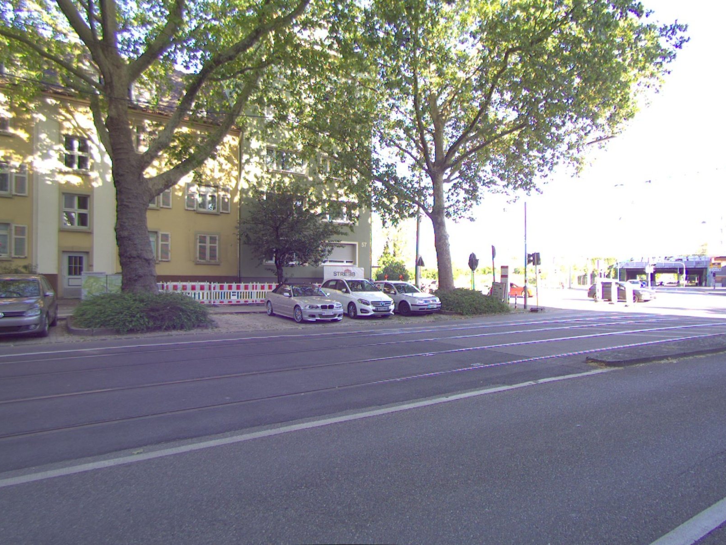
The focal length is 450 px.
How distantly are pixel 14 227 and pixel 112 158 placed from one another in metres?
12.0

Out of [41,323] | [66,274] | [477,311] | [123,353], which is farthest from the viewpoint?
[66,274]

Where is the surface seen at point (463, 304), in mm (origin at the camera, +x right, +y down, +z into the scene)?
(4454, 1390, 20056)

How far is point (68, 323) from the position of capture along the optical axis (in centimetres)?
1205

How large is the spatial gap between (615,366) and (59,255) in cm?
2485

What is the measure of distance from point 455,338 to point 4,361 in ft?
28.6

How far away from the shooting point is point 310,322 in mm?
15363

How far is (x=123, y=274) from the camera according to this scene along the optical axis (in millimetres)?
13927

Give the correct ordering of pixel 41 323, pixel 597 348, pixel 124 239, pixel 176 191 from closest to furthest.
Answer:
pixel 597 348
pixel 41 323
pixel 124 239
pixel 176 191

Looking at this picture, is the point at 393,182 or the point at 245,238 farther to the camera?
the point at 245,238

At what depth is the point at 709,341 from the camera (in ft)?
31.8

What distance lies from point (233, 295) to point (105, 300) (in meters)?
8.62

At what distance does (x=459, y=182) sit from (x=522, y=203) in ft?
11.7

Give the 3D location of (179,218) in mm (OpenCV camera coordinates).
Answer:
(-10767, -3044, 25850)

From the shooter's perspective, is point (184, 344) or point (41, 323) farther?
point (41, 323)

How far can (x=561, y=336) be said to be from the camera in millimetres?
11047

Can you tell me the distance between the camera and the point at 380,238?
6794 cm

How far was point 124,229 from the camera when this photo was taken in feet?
45.1

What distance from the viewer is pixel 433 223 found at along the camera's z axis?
2289cm

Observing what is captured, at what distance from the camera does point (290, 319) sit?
15.8 m

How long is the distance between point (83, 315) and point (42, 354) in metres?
5.04

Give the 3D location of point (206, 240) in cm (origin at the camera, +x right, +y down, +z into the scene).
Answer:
(-946, -189, 2671)

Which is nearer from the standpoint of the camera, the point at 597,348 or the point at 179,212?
the point at 597,348
